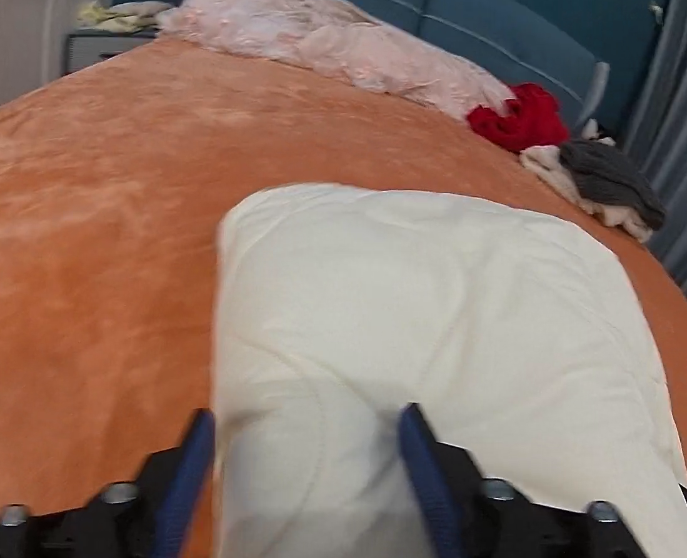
Where in the image do you see the orange plush bedspread, and how far from the camera (in meters)?
column 22, row 275, 0.188 metres
If you measured from the camera, would the spot at column 31, row 173 or the spot at column 30, row 350 be closer?
the spot at column 30, row 350
